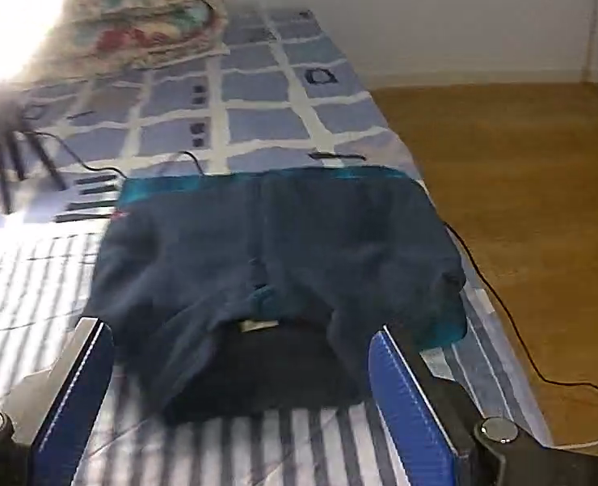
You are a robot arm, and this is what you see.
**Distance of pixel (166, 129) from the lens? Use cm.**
78.2 centimeters.

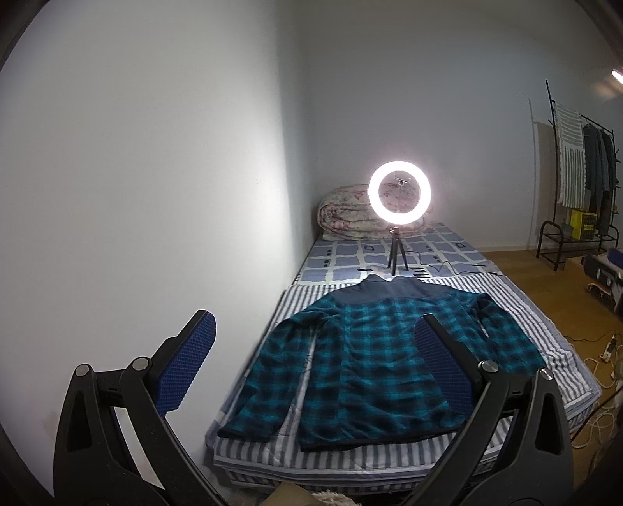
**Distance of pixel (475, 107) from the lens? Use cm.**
153.0 centimeters.

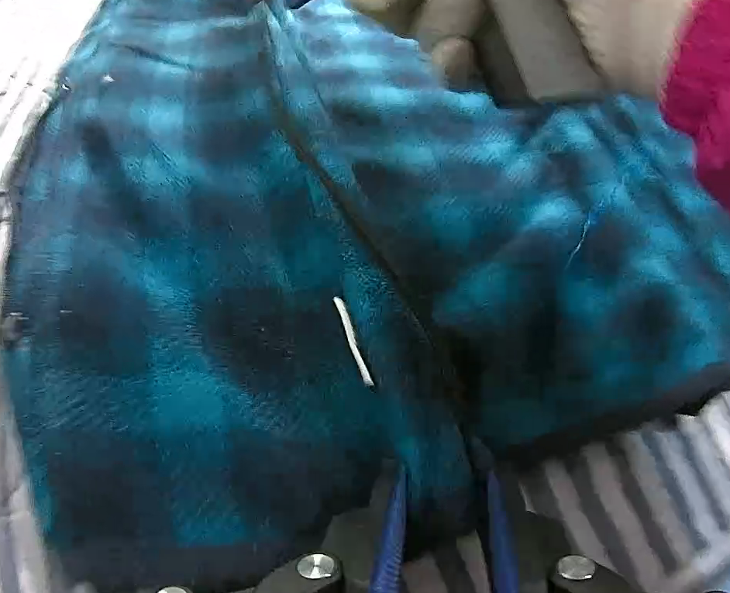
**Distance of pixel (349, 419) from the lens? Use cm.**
14.2 centimeters.

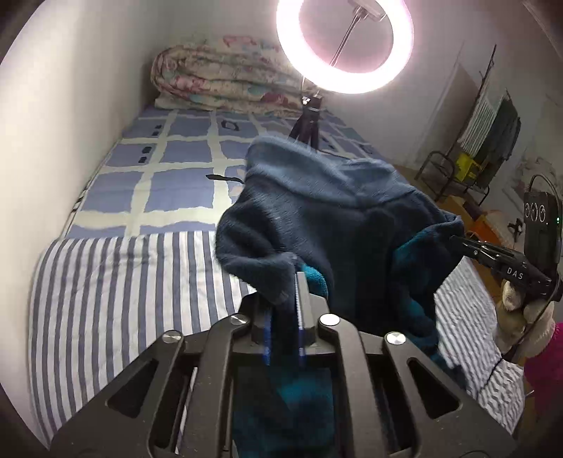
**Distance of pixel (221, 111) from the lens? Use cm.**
73.0 centimeters.

